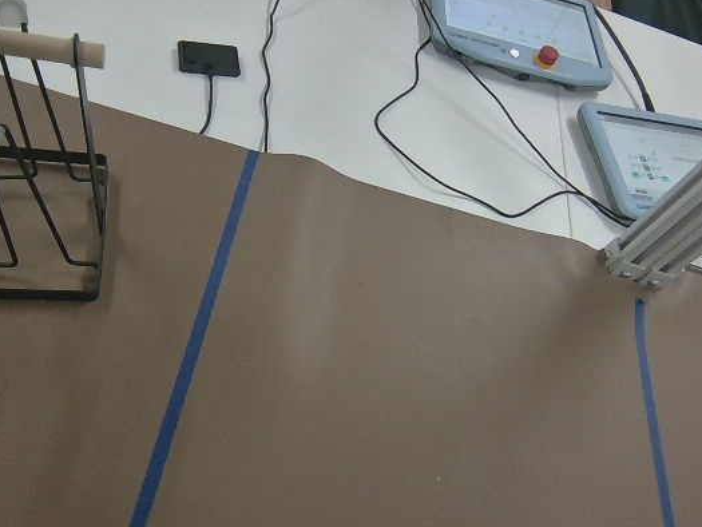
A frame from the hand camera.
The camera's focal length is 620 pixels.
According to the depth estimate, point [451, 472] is 46 centimetres from the camera.
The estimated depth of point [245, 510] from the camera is 41 centimetres.
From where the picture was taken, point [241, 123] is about 74 centimetres away.
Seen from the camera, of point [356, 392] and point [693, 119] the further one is point [693, 119].
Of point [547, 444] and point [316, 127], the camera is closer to point [547, 444].
